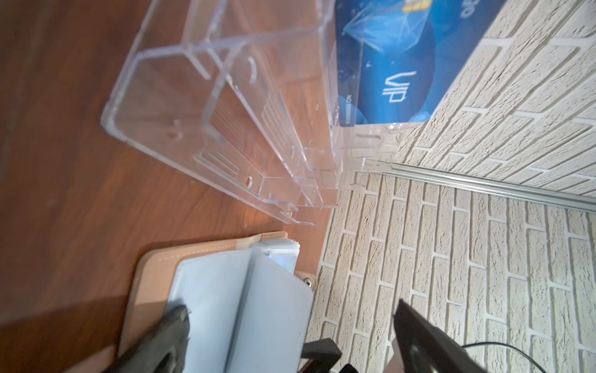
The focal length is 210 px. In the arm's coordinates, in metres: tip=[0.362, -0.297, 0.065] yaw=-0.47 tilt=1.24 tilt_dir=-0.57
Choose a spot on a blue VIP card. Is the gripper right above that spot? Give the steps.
Blue VIP card: pixel (403, 64)
Where the gripper would land: (212, 281)
Offset right in the picture ≈ 0.066 m
Offset up in the picture ≈ 0.089 m
Picture right, in the arm's axes = (cos(yaw), sin(yaw)) = (cos(-0.47), sin(-0.47)) = (0.892, -0.453)
Picture up, in the arm's axes = (-sin(yaw), cos(yaw)) = (0.453, 0.892)
Move = offset right × picture right + offset up × picture up = 0.066 × (0.892, -0.453) + 0.089 × (0.453, 0.892) = (0.099, 0.049) m
New position = tip + move = (0.362, -0.297) + (0.099, 0.049) = (0.461, -0.248) m
Length of the move = √(0.099² + 0.049²) = 0.110 m
Lined up (within 0.02 m)? 0.110 ≥ 0.02, so no
